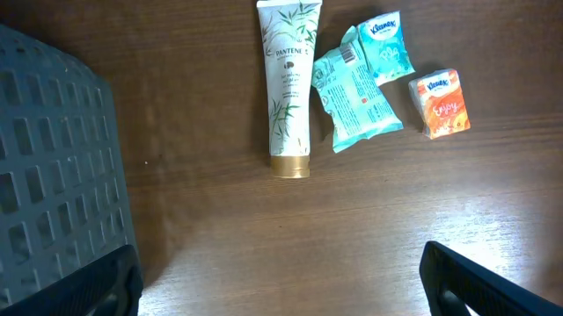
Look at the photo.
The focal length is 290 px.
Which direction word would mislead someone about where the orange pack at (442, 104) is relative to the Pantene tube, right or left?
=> left
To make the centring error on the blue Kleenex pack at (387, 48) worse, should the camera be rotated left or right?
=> left
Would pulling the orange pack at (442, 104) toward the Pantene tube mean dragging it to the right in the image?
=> no
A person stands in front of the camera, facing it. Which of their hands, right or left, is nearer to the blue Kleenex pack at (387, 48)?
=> left
